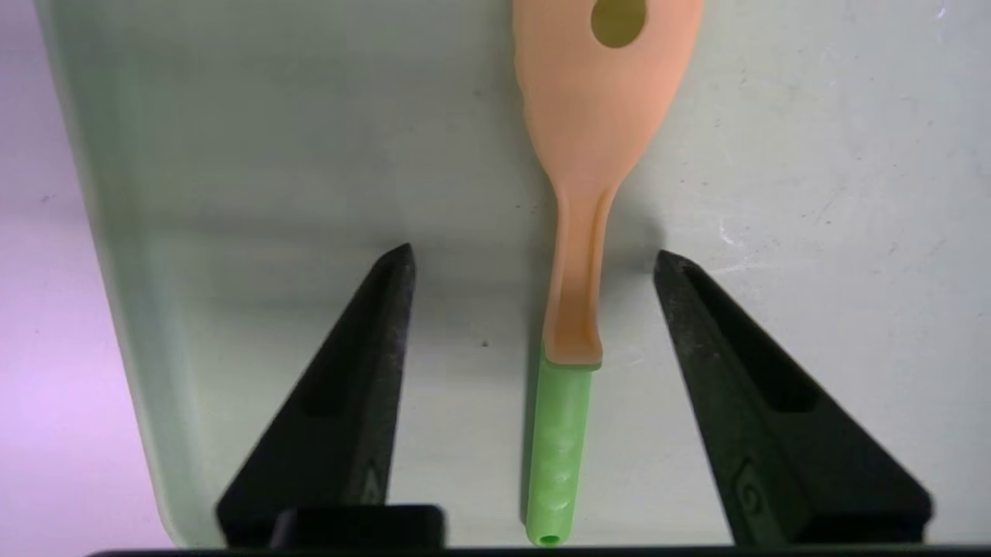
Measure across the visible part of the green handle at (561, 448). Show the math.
Real size ≈ 1.5 cm
Endpoints: (530, 443), (582, 452)
Size in pixels = √((582 - 530)² + (452 - 443)²) = 53 px
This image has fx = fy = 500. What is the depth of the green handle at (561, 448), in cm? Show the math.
Depth = focal length × real size / size in pixels = 500 × 1.5 / 53 = 14.2 cm
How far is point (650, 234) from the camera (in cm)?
12.6
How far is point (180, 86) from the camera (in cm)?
10.8
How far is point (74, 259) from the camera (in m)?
0.124
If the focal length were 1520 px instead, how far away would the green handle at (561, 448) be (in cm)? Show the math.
Depth = focal length × real size / size in pixels = 1520 × 1.5 / 53 = 43.0 cm
